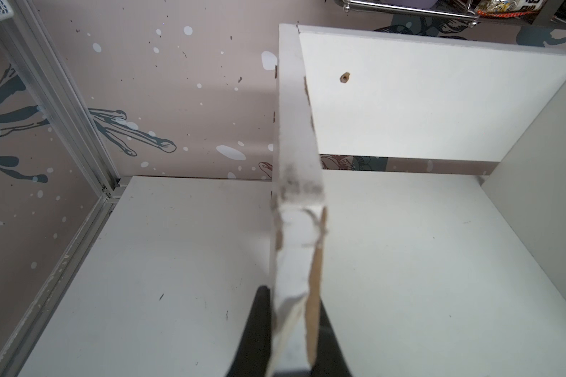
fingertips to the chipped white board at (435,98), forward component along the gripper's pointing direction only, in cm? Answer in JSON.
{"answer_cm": 9.5}
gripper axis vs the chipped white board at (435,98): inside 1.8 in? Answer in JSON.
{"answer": false}
